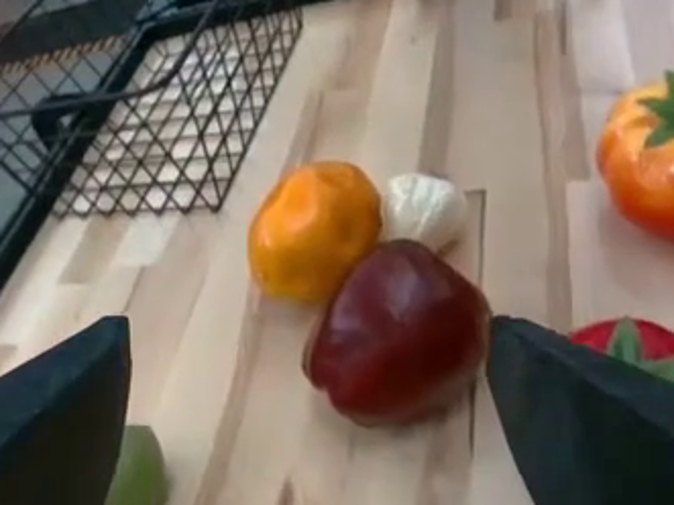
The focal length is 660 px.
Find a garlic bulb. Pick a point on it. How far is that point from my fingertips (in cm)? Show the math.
Where the fingertips would meet: pixel (313, 343), depth ≈ 11.0 cm
Garlic bulb: pixel (424, 204), depth ≈ 35.3 cm
Ahead = object depth − fingertip depth = 35.3 − 11.0 = 24.3 cm
Right of the fingertips ≈ 8.2 cm
Down from the fingertips ≈ -3.1 cm
Total distance = √(ahead² + right² + down²) = √(24.3² + 8.2² + (-3.1)²) = 25.8 cm
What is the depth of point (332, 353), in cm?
29.0
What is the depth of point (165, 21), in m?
0.71
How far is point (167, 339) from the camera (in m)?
0.41
